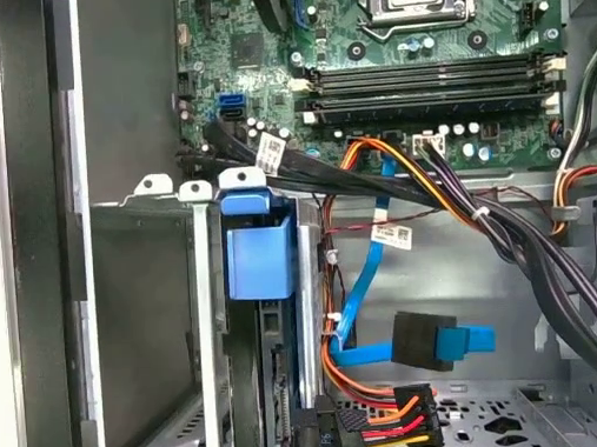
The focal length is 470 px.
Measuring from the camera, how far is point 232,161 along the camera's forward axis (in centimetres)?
25.9

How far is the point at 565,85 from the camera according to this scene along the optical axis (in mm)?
274

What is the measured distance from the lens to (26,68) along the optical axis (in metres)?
0.166

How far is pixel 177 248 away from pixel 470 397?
221 mm

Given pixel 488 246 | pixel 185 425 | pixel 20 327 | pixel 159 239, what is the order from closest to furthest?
pixel 20 327, pixel 185 425, pixel 159 239, pixel 488 246

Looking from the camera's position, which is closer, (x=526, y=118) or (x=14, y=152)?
(x=14, y=152)

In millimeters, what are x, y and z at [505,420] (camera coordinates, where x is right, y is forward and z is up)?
(124, 269, -118)

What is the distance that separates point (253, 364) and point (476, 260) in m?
0.197

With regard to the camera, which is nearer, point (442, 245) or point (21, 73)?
point (21, 73)

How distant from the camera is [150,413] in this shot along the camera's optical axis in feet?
0.800

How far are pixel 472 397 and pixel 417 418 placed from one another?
0.510ft

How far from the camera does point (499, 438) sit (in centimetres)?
24.7

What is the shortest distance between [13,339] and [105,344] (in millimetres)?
206

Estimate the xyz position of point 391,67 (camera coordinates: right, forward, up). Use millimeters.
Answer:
(58, 298, 98)

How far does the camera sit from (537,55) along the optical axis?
28.1 centimetres

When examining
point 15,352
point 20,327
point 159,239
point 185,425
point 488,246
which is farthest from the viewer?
point 15,352

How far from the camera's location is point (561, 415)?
0.899ft

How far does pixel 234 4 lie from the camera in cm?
31.9

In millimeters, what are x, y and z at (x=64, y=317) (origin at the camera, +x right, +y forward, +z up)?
(-84, 164, -34)

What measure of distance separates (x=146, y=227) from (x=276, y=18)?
5.49 inches

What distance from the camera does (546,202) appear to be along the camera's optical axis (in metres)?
0.295

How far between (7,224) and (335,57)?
279mm

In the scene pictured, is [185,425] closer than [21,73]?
No
